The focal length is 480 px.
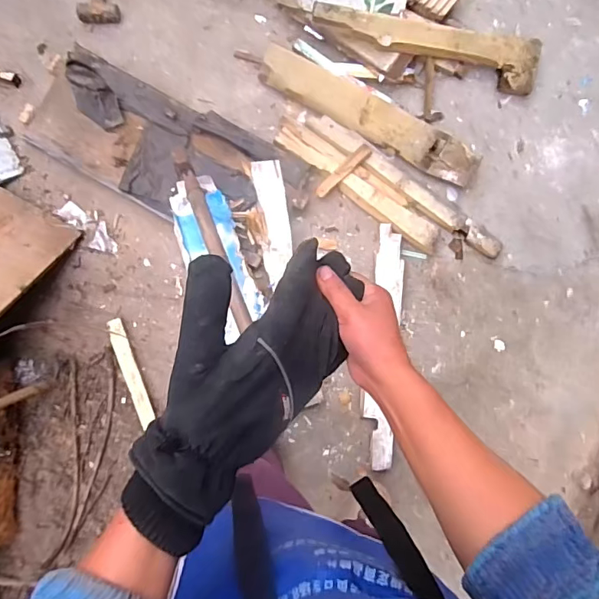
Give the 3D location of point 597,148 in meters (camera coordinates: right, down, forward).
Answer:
(0.889, -0.448, 1.362)

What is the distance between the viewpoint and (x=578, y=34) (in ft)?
4.487

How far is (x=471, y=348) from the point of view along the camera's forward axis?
1.303 m

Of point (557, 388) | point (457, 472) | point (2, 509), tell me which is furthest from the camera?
point (557, 388)

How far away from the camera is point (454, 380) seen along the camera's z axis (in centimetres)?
129.2

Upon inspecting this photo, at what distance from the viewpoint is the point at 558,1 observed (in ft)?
4.547

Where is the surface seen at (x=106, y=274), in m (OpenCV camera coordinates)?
(-0.503, -0.066, 1.279)

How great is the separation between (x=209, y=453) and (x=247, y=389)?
5.5 centimetres

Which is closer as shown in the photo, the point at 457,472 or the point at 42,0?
the point at 457,472

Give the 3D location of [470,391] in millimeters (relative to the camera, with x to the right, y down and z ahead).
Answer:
(472, 253, 1294)

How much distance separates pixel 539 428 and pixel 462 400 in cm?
22.6

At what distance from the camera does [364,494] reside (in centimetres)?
63.4

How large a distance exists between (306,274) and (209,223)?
705 millimetres

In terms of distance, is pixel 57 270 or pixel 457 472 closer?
pixel 457 472

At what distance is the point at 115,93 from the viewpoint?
4.021ft

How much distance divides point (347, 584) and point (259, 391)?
0.181 meters

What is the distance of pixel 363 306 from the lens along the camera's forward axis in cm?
40.7

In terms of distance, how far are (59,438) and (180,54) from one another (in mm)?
1072

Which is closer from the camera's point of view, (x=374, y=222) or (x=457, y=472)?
(x=457, y=472)

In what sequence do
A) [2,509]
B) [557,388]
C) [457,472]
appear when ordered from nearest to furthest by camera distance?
[457,472] < [2,509] < [557,388]

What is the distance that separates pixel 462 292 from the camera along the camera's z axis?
131.0 cm

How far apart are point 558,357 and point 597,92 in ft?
2.685

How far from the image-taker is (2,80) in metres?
1.265
